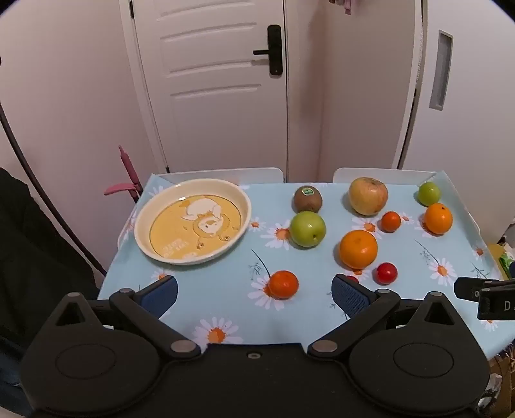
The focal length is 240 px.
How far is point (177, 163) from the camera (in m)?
1.452
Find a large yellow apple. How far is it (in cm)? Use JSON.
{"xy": [368, 195], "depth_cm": 37.4}
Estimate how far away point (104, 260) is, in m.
0.903
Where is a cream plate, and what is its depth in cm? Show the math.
Location: (145, 240)
Opposite edges: (137, 244), (249, 199)
Apparent size = √((249 - 137)² + (244 - 199)²) = 121 px
Real size ≈ 19.9 cm
Depth = focal length × real size / apparent size = 240 × 19.9 / 121 = 39.5 cm
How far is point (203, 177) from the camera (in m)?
0.480
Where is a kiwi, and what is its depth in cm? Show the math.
Location: (307, 199)
Opposite edges: (293, 199), (322, 199)
Apparent size = 322 - 293 = 29 px
Real size ≈ 5.1 cm
Depth = focal length × real size / apparent size = 240 × 5.1 / 29 = 42.2 cm
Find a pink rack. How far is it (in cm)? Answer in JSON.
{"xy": [130, 169], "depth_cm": 57.6}
